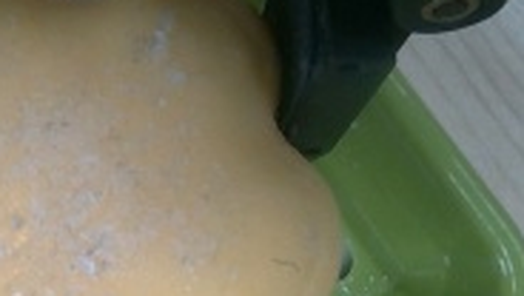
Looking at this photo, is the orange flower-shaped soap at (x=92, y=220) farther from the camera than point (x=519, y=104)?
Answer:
no
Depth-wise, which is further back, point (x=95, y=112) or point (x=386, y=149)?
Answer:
point (x=386, y=149)
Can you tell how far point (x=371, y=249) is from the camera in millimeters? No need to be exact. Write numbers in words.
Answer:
one hundred thirty-nine millimetres
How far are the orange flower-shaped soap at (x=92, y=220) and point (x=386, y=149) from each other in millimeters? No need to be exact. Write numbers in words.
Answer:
seventy-two millimetres
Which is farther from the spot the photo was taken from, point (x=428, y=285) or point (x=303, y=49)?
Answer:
point (x=428, y=285)
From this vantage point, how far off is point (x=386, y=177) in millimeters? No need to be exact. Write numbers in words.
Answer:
one hundred twenty-eight millimetres
